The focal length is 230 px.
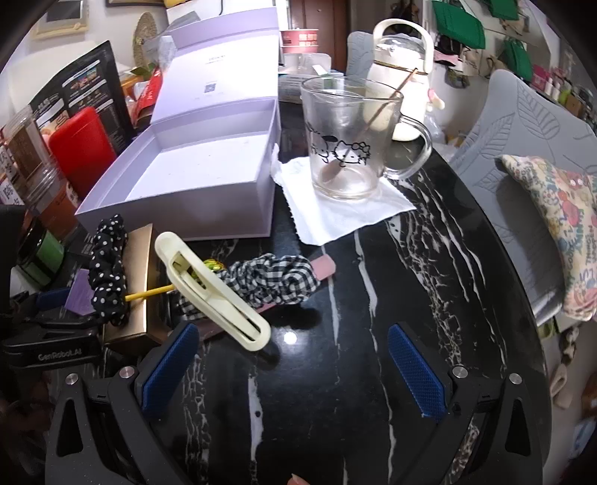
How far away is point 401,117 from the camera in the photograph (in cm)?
15.2

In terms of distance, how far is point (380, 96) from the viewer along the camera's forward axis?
0.166 metres

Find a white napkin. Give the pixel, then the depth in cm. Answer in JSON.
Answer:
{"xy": [336, 209], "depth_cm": 21.2}

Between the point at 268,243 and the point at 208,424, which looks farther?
the point at 268,243

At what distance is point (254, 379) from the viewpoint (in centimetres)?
13.2

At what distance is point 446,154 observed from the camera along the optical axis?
131.8cm

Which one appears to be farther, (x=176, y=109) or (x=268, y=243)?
(x=176, y=109)

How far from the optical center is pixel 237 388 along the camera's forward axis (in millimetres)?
129

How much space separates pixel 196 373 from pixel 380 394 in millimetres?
124

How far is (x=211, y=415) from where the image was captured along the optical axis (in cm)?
11.7

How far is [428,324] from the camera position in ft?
0.470

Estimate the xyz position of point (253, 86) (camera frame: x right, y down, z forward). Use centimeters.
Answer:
(-6.2, -25.8, 28.1)

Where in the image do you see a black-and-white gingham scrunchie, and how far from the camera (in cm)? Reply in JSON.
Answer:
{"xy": [276, 276], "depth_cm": 12.8}

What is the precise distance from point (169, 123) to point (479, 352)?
489mm

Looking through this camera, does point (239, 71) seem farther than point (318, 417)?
Yes

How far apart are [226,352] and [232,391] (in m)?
0.028

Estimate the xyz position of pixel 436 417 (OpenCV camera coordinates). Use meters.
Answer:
(0.049, 0.056, 0.052)

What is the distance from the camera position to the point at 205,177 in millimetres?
260
